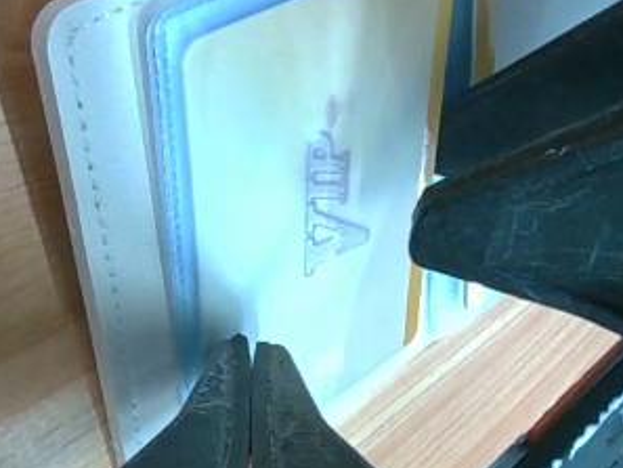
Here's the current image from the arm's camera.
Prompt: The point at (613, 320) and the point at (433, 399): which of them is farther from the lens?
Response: The point at (433, 399).

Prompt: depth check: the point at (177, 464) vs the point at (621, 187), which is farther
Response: The point at (621, 187).

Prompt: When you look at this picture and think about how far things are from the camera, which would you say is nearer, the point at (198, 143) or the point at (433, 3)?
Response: The point at (198, 143).

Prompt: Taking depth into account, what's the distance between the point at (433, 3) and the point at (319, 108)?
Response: Around 29 mm.

